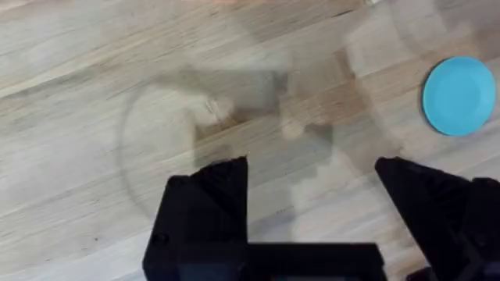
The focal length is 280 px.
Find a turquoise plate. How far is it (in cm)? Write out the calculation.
Location: (458, 96)
Opposite edges: (457, 56), (457, 135)
Span in pixels = 135 − 56 = 79 px
Real span ≈ 11.4 cm
Distance = focal length × real span / span in pixels = 280 × 11.4 / 79 = 40.4 cm
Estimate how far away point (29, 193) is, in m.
0.368
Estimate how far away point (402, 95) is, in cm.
41.0
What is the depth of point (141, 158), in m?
0.379
